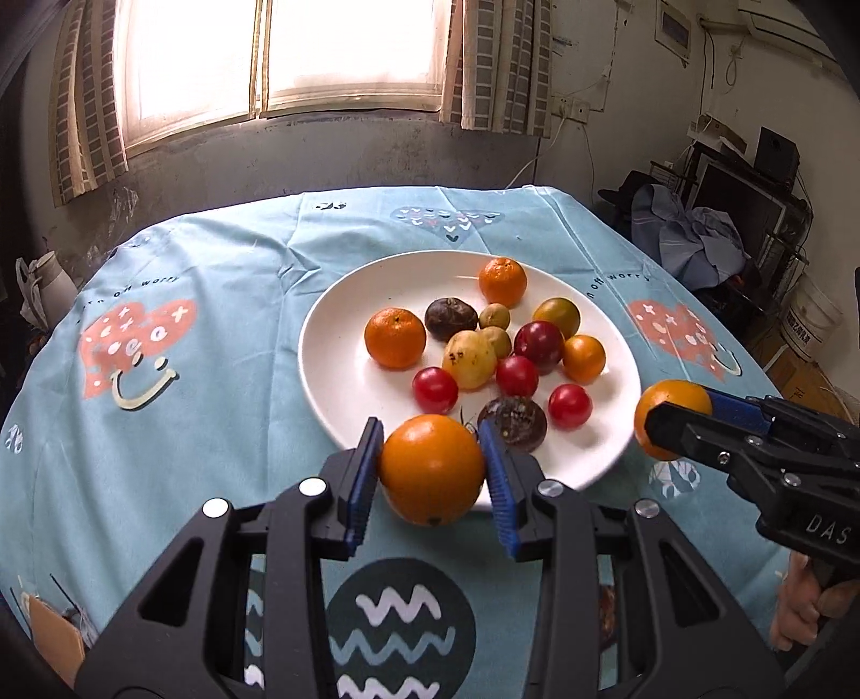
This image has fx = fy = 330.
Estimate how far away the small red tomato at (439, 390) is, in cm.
20.5
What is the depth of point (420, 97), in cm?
78.7
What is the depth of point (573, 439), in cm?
20.2
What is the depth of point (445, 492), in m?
0.093
